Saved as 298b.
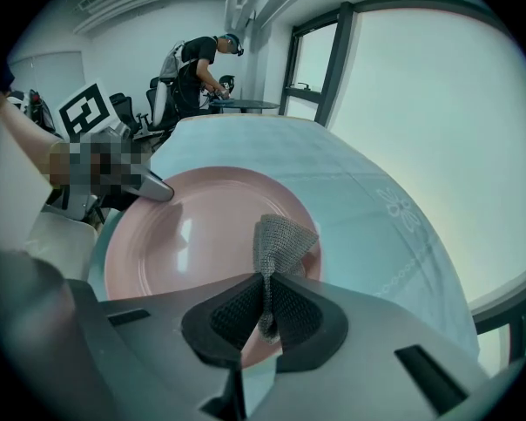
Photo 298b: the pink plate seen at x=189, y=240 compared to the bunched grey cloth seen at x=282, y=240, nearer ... bunched grey cloth
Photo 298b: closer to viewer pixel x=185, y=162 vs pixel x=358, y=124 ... pixel x=185, y=162
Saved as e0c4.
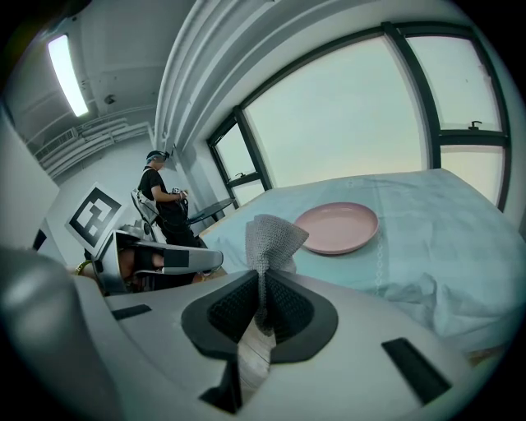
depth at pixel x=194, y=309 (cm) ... 4.8
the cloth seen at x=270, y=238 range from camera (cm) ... 11.5
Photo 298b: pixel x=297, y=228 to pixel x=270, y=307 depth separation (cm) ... 2.8
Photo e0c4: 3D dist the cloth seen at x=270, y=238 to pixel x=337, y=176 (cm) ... 115.8
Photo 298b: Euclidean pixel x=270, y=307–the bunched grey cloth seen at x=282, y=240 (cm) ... 6.1
